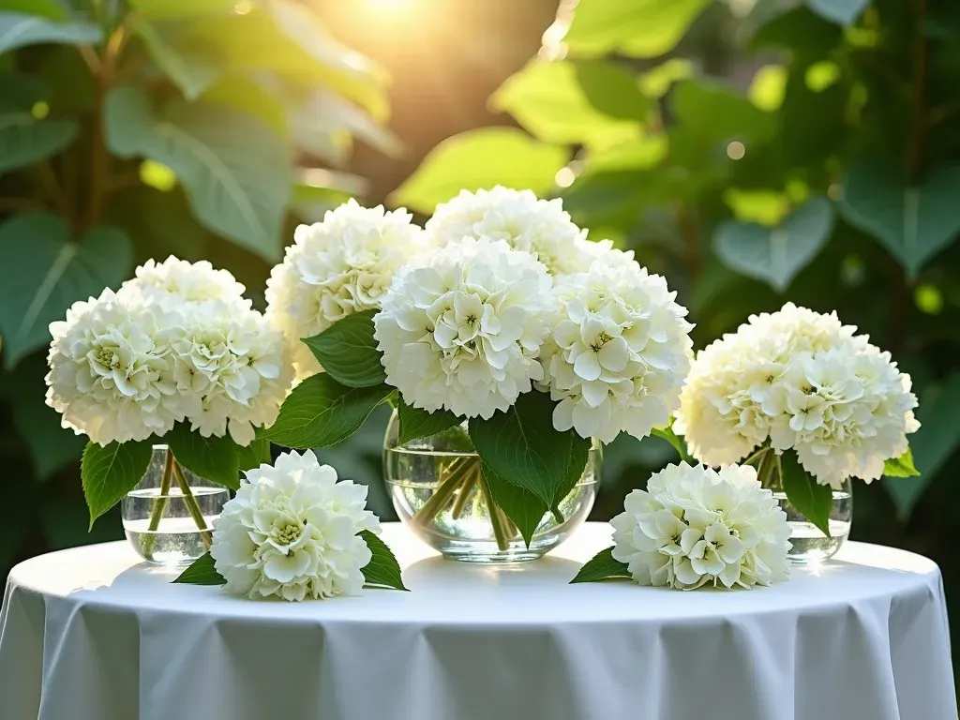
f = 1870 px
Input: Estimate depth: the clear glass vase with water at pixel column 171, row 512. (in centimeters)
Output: 160.3 cm or so.
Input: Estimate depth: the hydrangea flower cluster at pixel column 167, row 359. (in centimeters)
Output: 152.4 cm or so.
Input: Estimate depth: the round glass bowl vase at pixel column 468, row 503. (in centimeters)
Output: 157.2 cm or so.
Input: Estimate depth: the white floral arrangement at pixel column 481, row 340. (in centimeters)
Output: 143.1 cm or so.
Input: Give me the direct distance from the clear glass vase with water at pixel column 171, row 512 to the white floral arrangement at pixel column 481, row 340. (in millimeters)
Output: Just about 348 mm.
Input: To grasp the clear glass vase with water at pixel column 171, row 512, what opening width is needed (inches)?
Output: That'd be about 3.3 in.
